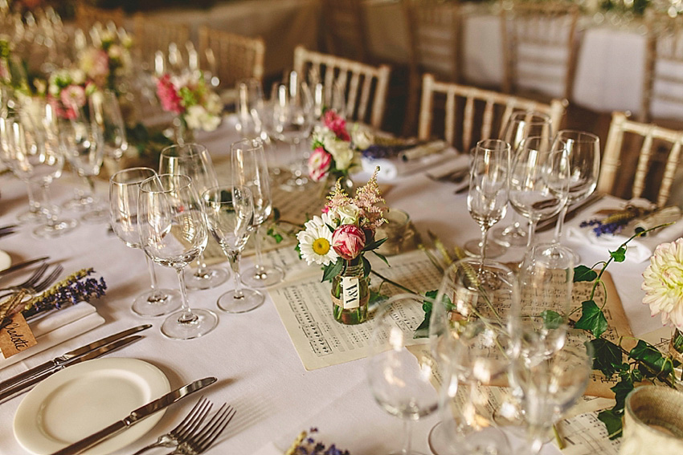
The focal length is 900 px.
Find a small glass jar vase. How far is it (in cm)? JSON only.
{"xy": [350, 294], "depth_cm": 113.9}
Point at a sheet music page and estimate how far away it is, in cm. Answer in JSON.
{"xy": [338, 336], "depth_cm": 113.8}
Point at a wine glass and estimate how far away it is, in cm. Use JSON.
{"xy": [174, 243], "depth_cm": 113.0}
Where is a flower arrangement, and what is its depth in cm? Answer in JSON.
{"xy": [346, 246], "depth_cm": 107.9}
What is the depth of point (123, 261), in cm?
134.4
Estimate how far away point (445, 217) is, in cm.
145.3
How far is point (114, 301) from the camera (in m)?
1.238
